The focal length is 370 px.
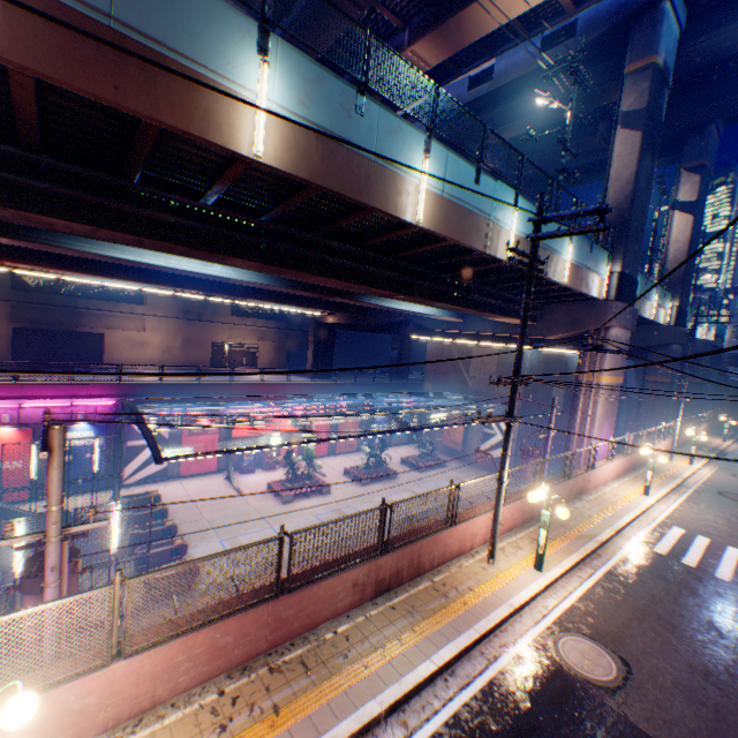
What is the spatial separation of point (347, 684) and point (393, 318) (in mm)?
28597

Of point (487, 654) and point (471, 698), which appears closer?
point (471, 698)

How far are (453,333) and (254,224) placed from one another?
21.4 metres

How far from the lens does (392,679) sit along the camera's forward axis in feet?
21.2

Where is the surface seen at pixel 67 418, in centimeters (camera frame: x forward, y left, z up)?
(2273, 1858, -302)

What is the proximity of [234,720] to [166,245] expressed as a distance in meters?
10.5

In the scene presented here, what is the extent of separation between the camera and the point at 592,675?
724 cm

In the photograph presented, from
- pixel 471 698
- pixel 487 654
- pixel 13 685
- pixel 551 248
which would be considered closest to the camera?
pixel 13 685

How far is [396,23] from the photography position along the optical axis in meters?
21.7

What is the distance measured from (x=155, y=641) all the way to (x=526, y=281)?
1050 cm

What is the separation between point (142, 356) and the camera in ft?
140

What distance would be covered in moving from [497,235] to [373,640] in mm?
12889

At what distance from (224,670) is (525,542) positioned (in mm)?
9140

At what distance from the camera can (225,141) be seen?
7301mm

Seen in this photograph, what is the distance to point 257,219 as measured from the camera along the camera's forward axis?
433 inches

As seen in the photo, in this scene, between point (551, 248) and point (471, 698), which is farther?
point (551, 248)

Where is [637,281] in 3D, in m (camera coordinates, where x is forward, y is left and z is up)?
(21.91, -15.92, 5.17)

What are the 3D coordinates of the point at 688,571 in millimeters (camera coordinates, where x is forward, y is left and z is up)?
(11344, -9837, -6221)

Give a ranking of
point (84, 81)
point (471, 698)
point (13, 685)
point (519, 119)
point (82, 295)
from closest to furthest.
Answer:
point (13, 685), point (84, 81), point (471, 698), point (519, 119), point (82, 295)

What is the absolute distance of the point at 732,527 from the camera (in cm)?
1495

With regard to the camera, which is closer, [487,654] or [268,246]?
[487,654]

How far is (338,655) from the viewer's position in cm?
684

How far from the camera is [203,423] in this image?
58.2 ft
